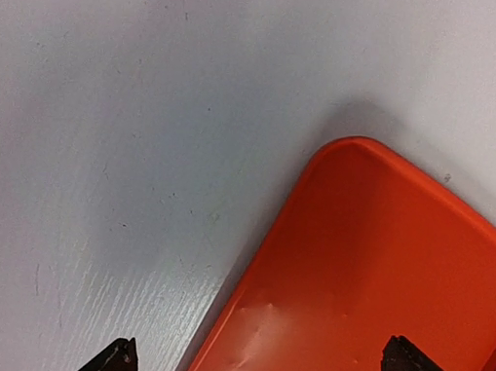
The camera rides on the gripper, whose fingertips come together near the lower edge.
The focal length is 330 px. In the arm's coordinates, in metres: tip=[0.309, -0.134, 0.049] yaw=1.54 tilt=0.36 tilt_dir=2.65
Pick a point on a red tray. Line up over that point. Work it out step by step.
Red tray: at (372, 254)
Spot straight below the gripper: (242, 296)
Gap right in the image: about 0.061 m
Gap up in the image: about 0.017 m
Image right, in the arm's axes = (cos(yaw), sin(yaw)) = (cos(1.54), sin(1.54)) = (0.031, 1.000)
Image up, in the arm's axes = (-sin(yaw), cos(yaw)) = (-1.000, 0.031)
Move = gap right * image right + gap up * image up = 0.061 * (0.031, 1.000) + 0.017 * (-1.000, 0.031) = (-0.015, 0.062) m
Target = tip + move = (0.309, -0.134) + (-0.015, 0.062) = (0.294, -0.072) m
Length of the move = sqrt((-0.015)^2 + 0.062^2) = 0.064 m
Already lined up (within 0.02 m)? 0.064 >= 0.02, so no
